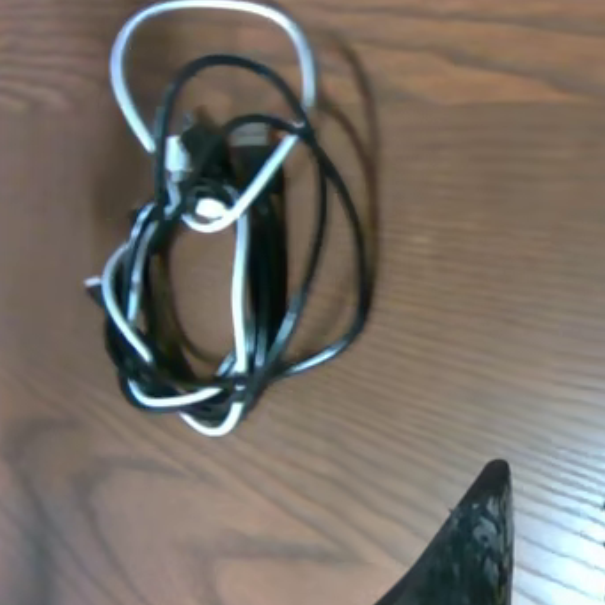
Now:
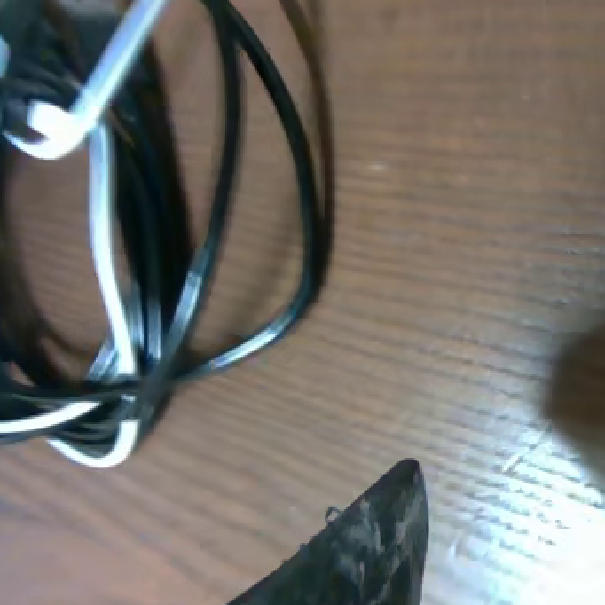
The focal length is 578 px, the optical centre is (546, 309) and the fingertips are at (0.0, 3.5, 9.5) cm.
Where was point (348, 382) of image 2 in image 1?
[396, 375]
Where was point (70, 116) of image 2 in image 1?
[227, 207]
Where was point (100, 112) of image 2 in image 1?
[246, 207]
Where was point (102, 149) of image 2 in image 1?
[243, 230]
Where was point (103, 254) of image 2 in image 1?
[237, 295]
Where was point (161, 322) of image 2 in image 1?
[265, 341]
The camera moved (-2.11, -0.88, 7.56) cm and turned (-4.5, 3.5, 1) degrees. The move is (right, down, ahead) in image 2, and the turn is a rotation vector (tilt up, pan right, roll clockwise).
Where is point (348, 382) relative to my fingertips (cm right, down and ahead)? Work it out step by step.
Match in image 1: (396, 375)
Lens distortion: small
Corrected for the turn = (396, 375) rotated by (4.5, -3.5, -1) degrees = (359, 333)
Disparity in y = 333 - 382 = -49 px
Pixels from centre = 333 - 309 = 24 px
Depth = (focal length · move down - pixels from centre · move ahead) / disparity = (578 · (-0.88) - 24 · 7.56) / (-49) = (-508.64 - 181.44) / (-49) = -690.08 / (-49) = 14.1 cm
Right of the camera = (x - centre x) · depth / focal length = (348 - 546) · 14.1 / 578 = -4.8 cm
Down from the camera = (y - centre y) · depth / focal length = (382 - 309) · 14.1 / 578 = 1.8 cm
Offset = (right, down, depth) - fingertips = (-4.8, 1.8, 14.1) - (0.0, 3.5, 9.5) = (-4.8, -1.7, 4.6) cm
Would closing now pinch that exact spot? no
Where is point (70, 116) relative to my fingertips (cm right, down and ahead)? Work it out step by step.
Match in image 1: (227, 207)
Lens distortion: small
Corrected for the turn = (227, 207) rotated by (4.5, -3.5, -1) degrees = (171, 161)
Disparity in x = 171 - 70 = 101 px
Pixels from centre = 171 - 546 = -375 px
Depth = (focal length · move right - pixels from centre · move ahead) / disparity = (578 · (-2.11) - (-375) · 7.56) / 101 = (-1219.58 - (-2835)) / 101 = 1615.42 / 101 = 16.0 cm
Right of the camera ≈ -13.4 cm
Down from the camera ≈ -5.4 cm
Offset = (right, down, depth) - fingertips = (-13.4, -5.4, 16.0) - (0.0, 3.5, 9.5) = (-13.4, -8.9, 6.5) cm
Would closing now pinch that exact spot? no
